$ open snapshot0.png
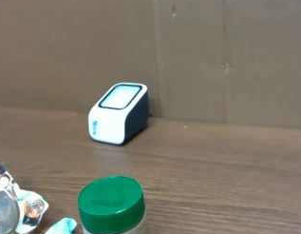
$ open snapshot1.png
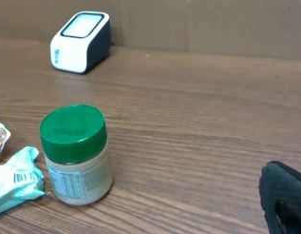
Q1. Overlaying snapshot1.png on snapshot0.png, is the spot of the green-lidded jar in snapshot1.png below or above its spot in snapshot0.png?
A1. Above.

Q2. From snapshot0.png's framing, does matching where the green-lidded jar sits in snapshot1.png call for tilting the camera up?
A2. No.

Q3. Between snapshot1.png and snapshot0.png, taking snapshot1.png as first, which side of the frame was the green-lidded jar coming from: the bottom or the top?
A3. The top.

